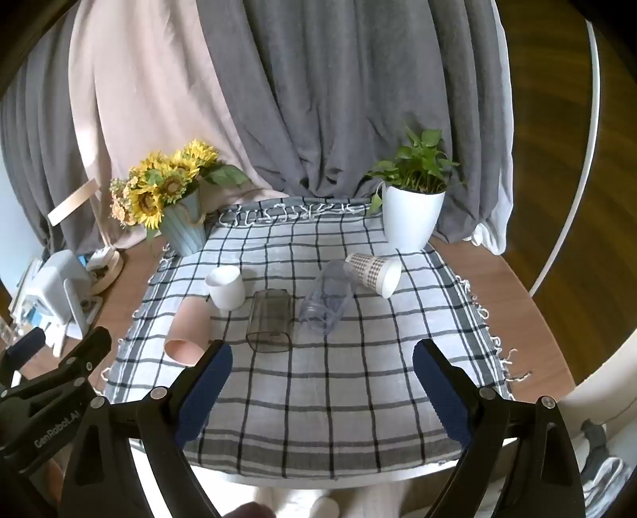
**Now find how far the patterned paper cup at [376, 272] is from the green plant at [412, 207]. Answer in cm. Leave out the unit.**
15.9

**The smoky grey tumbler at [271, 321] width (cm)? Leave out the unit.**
7.3

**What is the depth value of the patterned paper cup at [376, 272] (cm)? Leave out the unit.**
41.0

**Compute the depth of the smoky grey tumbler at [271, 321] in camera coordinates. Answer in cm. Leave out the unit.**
40.0

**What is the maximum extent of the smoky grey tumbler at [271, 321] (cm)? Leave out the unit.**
10.3

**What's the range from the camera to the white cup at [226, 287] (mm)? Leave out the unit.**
392

